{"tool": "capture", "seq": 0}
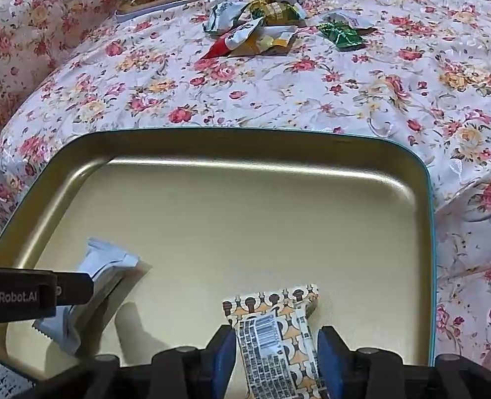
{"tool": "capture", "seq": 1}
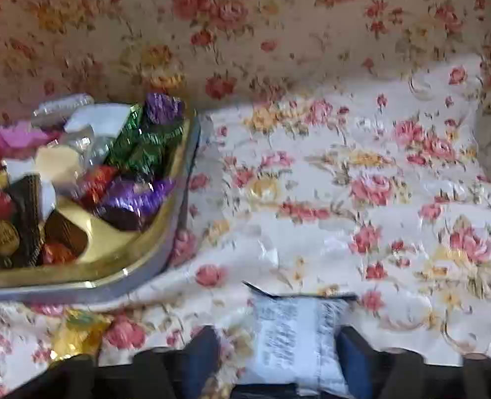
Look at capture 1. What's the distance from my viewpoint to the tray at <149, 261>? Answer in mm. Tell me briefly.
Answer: Approximately 187 millimeters.
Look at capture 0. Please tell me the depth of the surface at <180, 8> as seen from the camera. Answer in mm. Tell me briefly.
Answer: 502 millimeters from the camera.
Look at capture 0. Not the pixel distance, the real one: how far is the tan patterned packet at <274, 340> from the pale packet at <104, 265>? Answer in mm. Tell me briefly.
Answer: 143 millimeters or so.
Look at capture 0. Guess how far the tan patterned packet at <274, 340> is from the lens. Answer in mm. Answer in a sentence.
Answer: Its depth is about 135 millimeters.
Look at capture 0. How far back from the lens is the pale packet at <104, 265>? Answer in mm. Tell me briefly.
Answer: Maybe 232 millimeters.
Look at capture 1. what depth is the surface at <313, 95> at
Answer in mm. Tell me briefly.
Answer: Estimated at 310 millimeters.
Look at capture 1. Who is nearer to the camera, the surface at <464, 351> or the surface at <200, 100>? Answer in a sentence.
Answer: The surface at <464, 351> is closer.
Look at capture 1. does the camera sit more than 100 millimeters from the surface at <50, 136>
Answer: Yep.
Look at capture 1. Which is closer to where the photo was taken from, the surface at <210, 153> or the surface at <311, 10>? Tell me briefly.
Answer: The surface at <311, 10>, I think.
